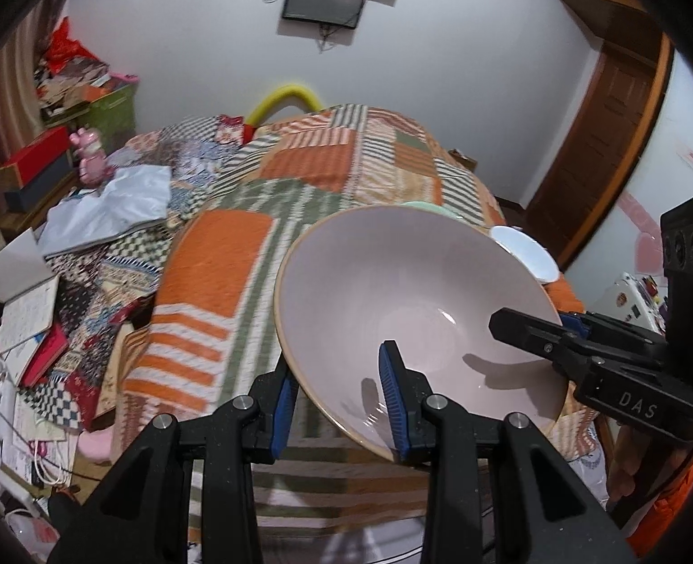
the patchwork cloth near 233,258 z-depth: 300 millimetres
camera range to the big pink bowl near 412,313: 164 millimetres
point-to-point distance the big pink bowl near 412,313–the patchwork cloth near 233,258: 222 millimetres
